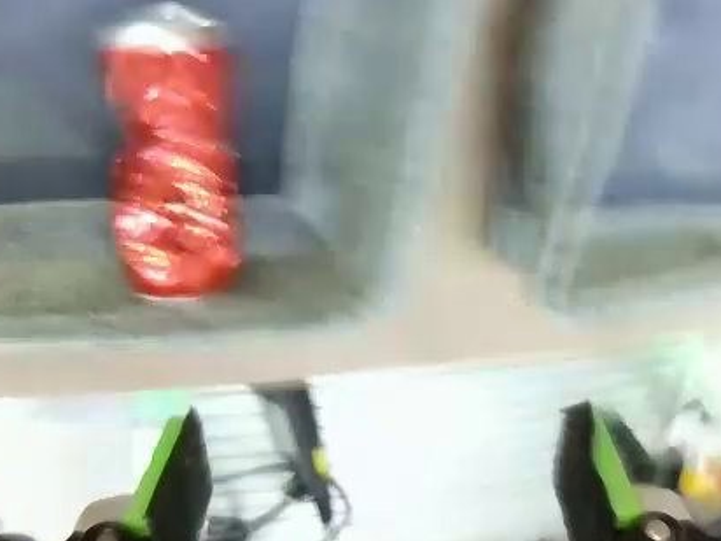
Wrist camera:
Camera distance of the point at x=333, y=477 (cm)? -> 68.6
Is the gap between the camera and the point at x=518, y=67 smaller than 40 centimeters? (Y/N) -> Y.
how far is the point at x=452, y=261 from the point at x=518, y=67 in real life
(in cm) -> 13.1
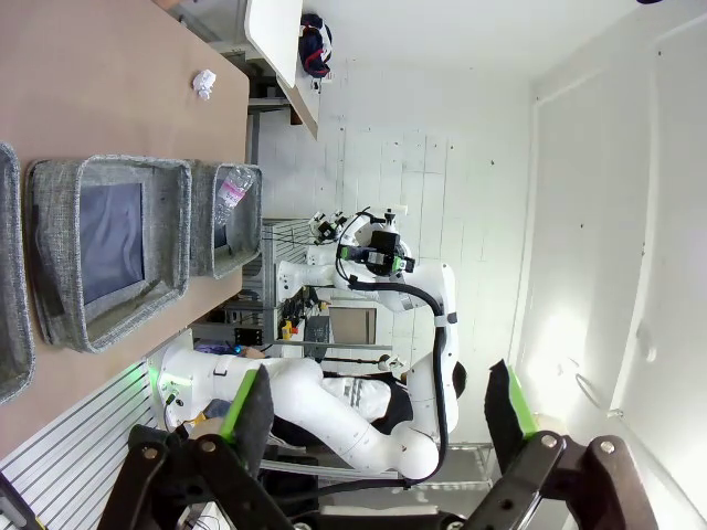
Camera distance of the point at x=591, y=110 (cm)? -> 218.8
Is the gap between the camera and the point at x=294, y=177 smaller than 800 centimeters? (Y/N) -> Y.
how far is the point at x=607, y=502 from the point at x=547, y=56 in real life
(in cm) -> 332.0
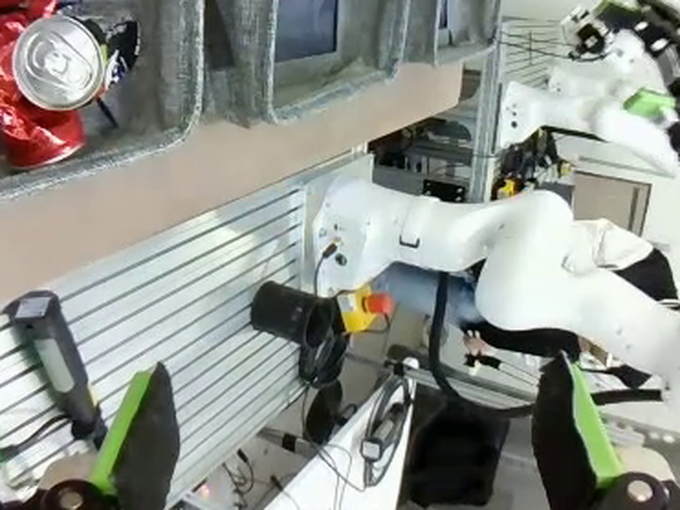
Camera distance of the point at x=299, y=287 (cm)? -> 110.2
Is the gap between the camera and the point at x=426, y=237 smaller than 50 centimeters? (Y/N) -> N.
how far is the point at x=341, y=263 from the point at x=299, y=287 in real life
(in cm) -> 8.0
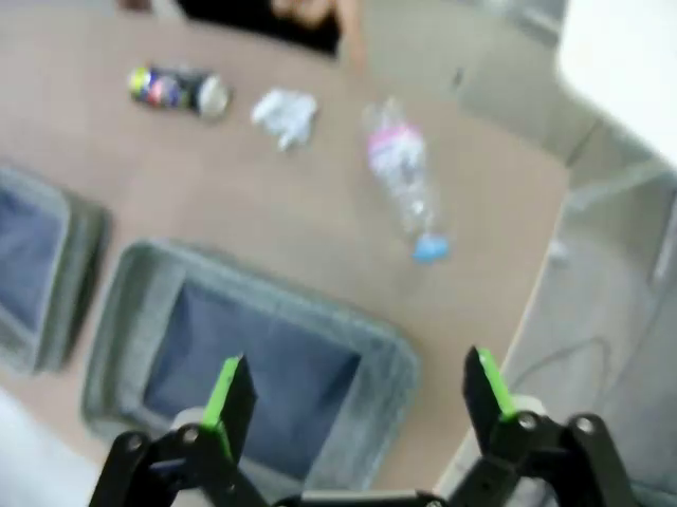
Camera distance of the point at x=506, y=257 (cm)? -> 38.8
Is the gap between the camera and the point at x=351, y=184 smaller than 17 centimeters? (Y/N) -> N.
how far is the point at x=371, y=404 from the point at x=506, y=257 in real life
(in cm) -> 20.7
